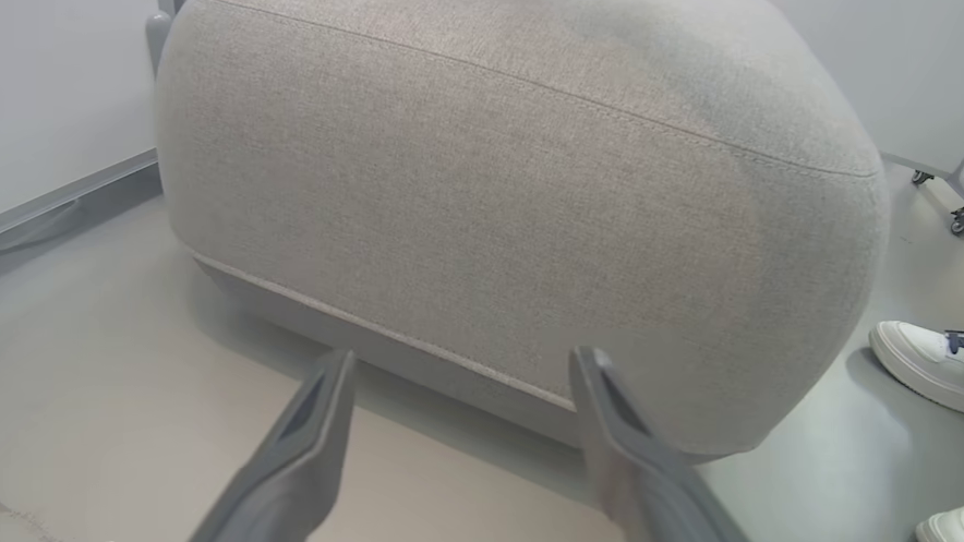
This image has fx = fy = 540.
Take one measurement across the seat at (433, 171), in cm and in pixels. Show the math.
Real size ≈ 50.9 cm
Endpoints: (157, 129), (885, 241)
Apparent size = √((885 − 157)² + (241 − 129)²) = 737 px
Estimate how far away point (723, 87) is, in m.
0.32
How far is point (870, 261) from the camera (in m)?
0.31
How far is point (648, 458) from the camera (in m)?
0.07
